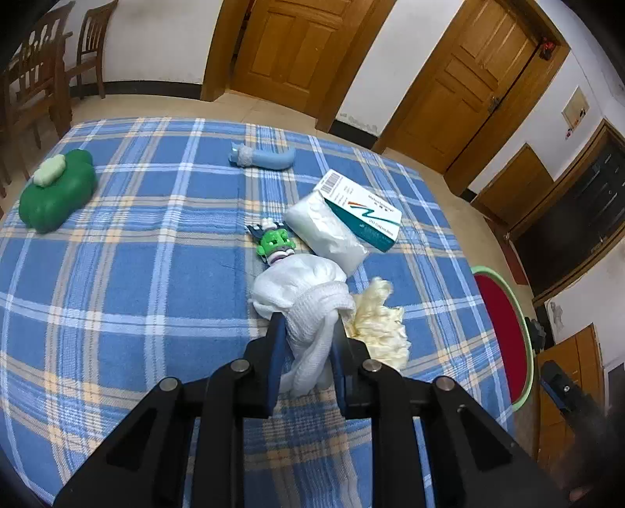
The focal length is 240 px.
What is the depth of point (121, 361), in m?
0.10
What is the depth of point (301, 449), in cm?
10.9
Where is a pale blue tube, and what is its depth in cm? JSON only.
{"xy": [244, 156], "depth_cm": 20.8}
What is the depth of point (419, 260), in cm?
23.2
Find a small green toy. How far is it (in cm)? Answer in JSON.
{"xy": [276, 245], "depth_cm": 16.2}
